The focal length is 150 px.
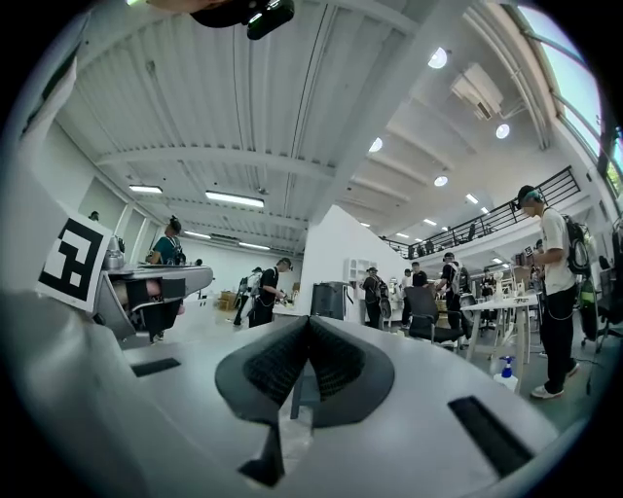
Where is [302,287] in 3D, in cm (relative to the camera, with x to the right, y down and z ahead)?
(-19.3, 83.7, 299.0)

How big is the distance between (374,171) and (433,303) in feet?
18.218

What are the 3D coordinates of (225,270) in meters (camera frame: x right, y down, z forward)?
(-3.249, 0.888, 5.033)

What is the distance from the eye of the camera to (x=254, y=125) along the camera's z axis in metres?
1.421

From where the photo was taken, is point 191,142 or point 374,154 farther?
point 374,154

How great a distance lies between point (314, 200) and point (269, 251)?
3481 millimetres

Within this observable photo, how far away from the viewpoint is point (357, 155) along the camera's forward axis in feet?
4.890

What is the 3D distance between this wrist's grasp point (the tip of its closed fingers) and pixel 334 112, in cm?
189.8

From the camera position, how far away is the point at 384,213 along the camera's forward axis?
25.194ft

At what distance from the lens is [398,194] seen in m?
6.229

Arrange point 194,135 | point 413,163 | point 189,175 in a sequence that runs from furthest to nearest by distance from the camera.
point 413,163, point 189,175, point 194,135

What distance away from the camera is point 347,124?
1356 millimetres

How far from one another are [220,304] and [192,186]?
3683mm

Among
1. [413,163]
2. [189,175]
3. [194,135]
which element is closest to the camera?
[194,135]

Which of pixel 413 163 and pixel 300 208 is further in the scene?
pixel 413 163

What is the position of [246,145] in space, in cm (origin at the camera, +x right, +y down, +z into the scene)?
(-90.6, -143.1, 171.1)

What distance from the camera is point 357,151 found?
1440 mm

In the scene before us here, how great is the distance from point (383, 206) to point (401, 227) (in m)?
1.441

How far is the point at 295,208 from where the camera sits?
3.211 meters

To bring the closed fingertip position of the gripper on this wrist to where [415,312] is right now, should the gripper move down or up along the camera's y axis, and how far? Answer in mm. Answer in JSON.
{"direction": "down", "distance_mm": 717}

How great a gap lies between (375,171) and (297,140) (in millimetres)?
5008

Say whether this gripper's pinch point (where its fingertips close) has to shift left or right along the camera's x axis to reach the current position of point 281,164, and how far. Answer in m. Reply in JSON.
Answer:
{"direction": "left", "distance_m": 0.404}

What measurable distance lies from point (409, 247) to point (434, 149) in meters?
4.538

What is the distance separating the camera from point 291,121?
1375 mm

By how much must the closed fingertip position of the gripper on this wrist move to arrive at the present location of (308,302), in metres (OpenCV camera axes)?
(-0.065, 1.102, 2.876)

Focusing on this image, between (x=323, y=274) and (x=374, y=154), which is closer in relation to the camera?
(x=323, y=274)

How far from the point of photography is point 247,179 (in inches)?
94.86
